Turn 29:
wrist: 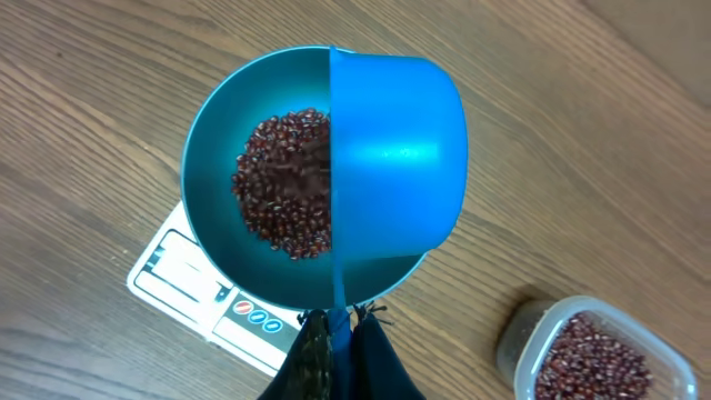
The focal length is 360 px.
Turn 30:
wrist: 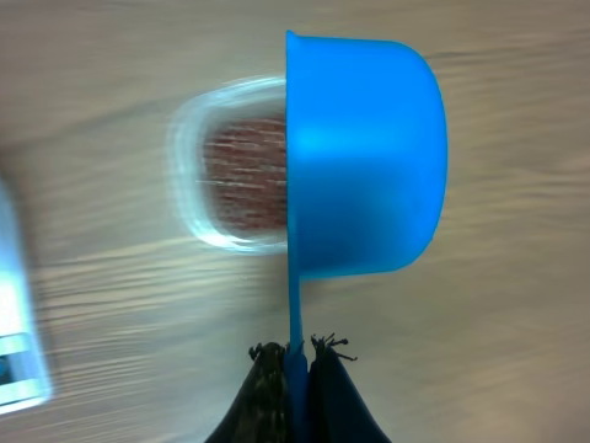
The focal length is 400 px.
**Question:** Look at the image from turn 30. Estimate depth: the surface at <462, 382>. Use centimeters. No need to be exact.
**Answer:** roughly 37 cm

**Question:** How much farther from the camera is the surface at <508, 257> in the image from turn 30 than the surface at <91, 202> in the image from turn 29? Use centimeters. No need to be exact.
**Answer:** 7 cm

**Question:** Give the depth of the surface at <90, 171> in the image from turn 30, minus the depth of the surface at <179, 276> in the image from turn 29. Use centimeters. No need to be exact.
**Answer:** 5 cm

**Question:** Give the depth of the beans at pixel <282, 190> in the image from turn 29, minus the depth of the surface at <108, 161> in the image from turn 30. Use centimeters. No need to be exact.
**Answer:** -7 cm

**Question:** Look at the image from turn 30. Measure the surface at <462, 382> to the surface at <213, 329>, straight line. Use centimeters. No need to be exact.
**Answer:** roughly 24 cm

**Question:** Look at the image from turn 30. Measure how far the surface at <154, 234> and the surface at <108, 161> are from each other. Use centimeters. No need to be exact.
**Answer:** roughly 7 cm

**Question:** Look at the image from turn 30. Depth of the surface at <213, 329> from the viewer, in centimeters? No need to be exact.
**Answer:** roughly 35 cm

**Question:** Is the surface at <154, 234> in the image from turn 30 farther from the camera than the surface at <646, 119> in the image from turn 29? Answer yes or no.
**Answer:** no

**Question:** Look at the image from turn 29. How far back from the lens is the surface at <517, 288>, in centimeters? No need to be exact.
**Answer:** roughly 36 cm

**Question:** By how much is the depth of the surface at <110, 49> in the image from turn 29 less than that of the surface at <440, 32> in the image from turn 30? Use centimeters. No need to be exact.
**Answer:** 6 cm

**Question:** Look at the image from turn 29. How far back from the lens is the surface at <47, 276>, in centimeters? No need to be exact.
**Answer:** roughly 29 cm

